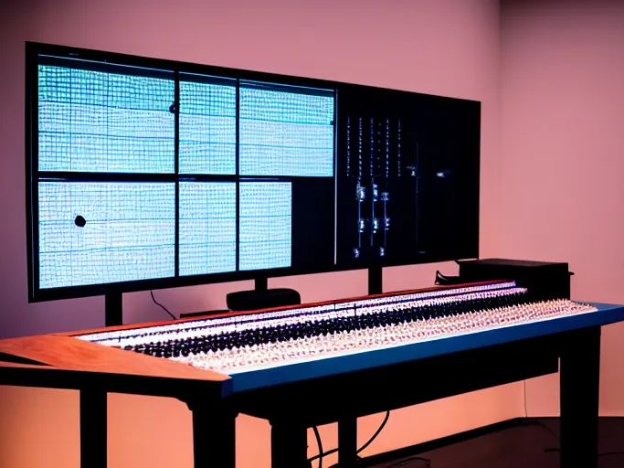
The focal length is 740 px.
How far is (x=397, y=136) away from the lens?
2290 millimetres

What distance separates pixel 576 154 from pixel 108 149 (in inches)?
111

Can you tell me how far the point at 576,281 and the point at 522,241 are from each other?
0.34 m

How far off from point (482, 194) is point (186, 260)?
229 centimetres

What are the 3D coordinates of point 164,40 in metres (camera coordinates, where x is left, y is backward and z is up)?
(0.49, -2.47, 0.64)

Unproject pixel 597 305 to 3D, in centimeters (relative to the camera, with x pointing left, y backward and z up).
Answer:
(-80, -206, -20)

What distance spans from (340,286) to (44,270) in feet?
5.51

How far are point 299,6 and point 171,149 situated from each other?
1304 mm

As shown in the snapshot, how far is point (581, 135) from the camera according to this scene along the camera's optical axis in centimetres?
381

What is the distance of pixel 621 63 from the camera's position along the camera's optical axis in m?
3.77

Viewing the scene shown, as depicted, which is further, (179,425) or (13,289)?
(179,425)

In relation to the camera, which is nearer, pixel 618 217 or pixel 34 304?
pixel 34 304

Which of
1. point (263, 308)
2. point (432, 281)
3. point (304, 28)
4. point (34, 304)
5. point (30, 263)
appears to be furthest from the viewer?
point (432, 281)

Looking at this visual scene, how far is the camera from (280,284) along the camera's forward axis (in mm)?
2852

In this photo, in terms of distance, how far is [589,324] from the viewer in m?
1.87

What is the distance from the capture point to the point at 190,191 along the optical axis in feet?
5.97

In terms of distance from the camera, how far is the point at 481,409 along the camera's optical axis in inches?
147

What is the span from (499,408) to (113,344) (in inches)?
111

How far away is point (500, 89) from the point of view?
3890 mm

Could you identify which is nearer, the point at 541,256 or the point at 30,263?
the point at 30,263

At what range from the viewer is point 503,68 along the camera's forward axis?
3888mm

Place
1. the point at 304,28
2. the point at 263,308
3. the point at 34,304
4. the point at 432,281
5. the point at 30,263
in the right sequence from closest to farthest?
the point at 30,263 < the point at 263,308 < the point at 34,304 < the point at 304,28 < the point at 432,281

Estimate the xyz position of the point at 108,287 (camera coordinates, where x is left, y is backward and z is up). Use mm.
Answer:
(460, -1671, -121)
